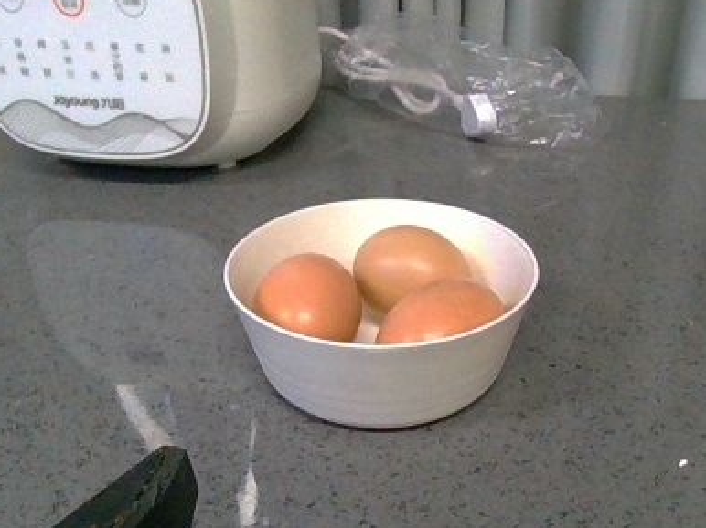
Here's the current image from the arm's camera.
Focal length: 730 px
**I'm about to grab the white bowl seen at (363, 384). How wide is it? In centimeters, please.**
I'd say 9.6 centimeters.

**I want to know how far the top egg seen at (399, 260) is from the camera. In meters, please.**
Roughly 0.293 meters.

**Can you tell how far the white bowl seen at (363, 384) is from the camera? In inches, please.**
9.5 inches.

